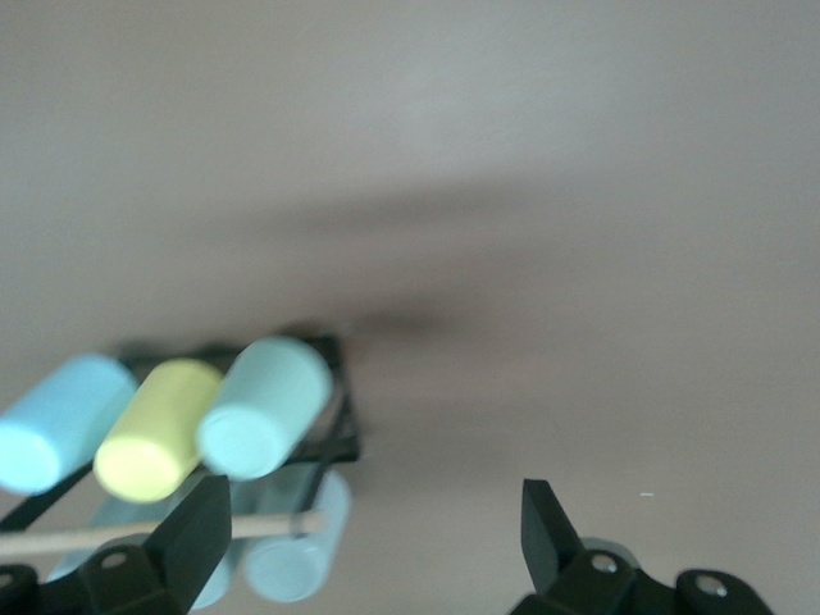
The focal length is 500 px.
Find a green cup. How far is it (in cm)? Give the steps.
Location: (263, 405)
Endpoints: (223, 383), (304, 437)
Apparent size = √((304 − 223)² + (437 − 383)²) = 97 px
Physical size ≈ 6.9 cm
Distance = focal length × physical size ÷ apparent size = 500 × 6.9 ÷ 97 = 35.6 cm
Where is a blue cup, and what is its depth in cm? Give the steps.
Location: (58, 423)
Endpoints: (32, 388), (89, 461)
Apparent size = √((89 − 32)² + (461 − 388)²) = 93 px
Physical size ≈ 7.0 cm
Distance = focal length × physical size ÷ apparent size = 500 × 7.0 ÷ 93 = 37.6 cm
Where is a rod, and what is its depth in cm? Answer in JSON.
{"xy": [267, 525], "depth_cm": 32.4}
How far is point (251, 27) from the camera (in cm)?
38.4
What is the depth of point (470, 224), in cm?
42.6
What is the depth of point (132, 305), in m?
0.46
